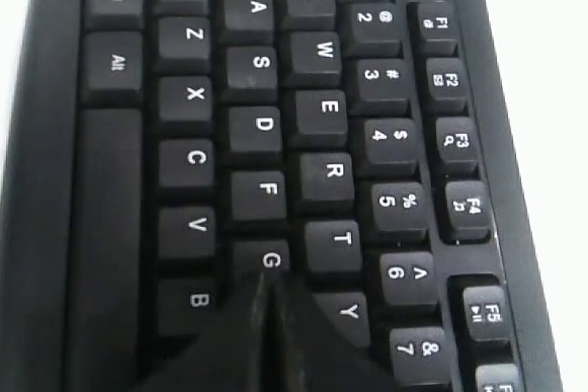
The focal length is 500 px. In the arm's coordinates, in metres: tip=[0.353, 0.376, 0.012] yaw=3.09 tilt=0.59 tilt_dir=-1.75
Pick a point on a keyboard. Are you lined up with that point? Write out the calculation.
Keyboard: at (220, 126)
Going straight down, the gripper lands at: (268, 334)
Error right in the image ≈ -0.014 m
Error up in the image ≈ 0.055 m
Image right, in the arm's axes = (cos(yaw), sin(yaw)) = (cos(3.09), sin(3.09)) = (-0.999, 0.052)
Image up, in the arm's axes = (-sin(yaw), cos(yaw)) = (-0.052, -0.999)
Move = error right * image right + error up * image up = -0.014 * (-0.999, 0.052) + 0.055 * (-0.052, -0.999) = (0.011, -0.056) m
Goal = tip + move = (0.353, 0.376) + (0.011, -0.056) = (0.364, 0.320) m
Length of the move = sqrt(0.011^2 + (-0.056)^2) = 0.057 m
Lined up (within 0.02 m)? 0.057 >= 0.02, so no
